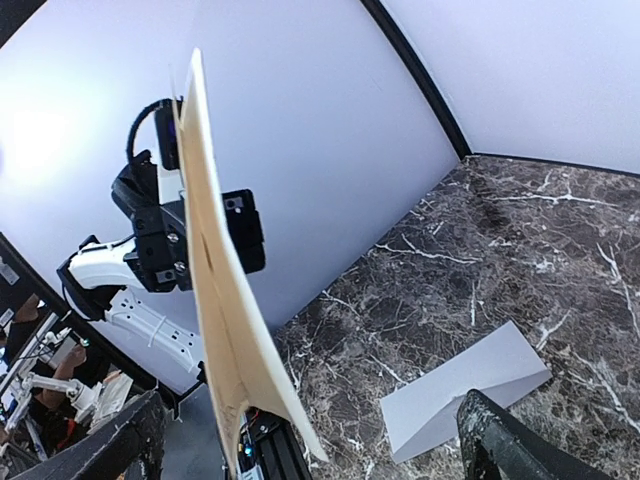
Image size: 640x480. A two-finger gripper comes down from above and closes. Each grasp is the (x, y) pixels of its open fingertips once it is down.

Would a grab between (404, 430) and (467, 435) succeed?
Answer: Yes

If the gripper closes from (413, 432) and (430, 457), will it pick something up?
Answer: Yes

